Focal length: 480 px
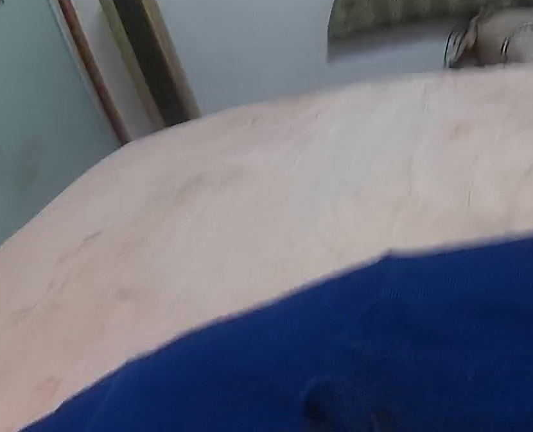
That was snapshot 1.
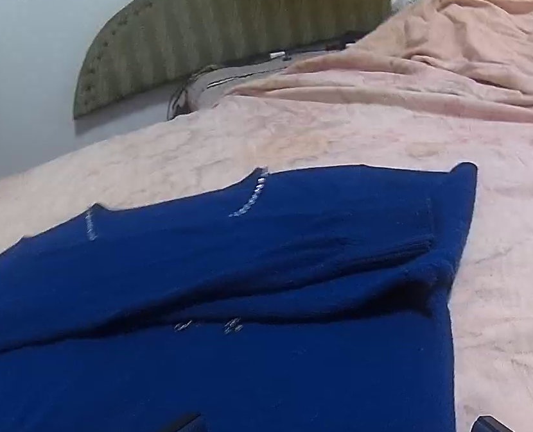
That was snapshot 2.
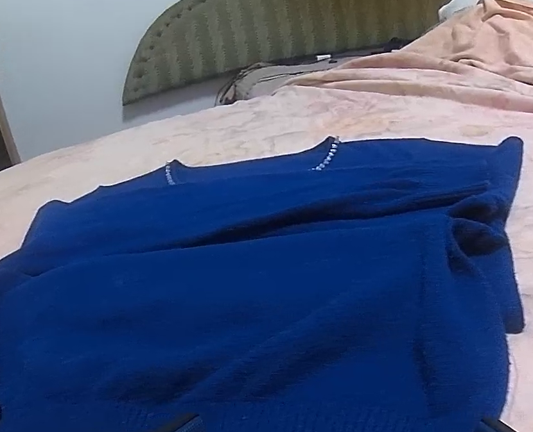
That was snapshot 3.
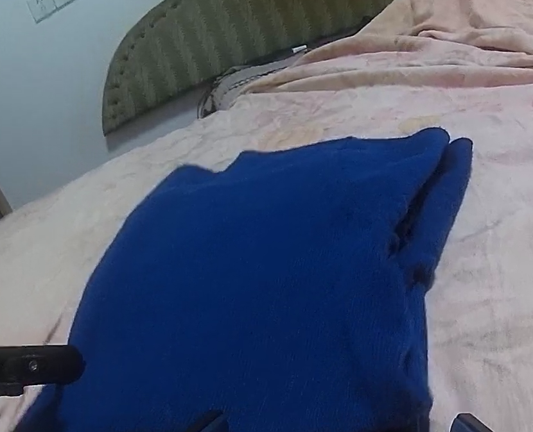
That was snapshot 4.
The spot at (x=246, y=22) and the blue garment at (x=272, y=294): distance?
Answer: About 146.2 cm
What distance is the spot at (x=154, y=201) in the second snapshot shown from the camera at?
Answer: About 46.6 cm
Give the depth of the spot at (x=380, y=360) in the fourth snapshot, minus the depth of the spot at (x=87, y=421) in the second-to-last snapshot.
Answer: -4.8 cm
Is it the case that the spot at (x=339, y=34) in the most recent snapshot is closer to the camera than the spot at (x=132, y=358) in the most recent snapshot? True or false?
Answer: False
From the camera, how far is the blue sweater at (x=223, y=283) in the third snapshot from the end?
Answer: About 26.5 cm
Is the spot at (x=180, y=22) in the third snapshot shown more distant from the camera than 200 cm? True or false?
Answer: False
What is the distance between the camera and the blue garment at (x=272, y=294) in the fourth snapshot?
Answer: About 17.8 cm
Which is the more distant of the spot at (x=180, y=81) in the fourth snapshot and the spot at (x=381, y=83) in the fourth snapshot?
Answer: The spot at (x=180, y=81) in the fourth snapshot
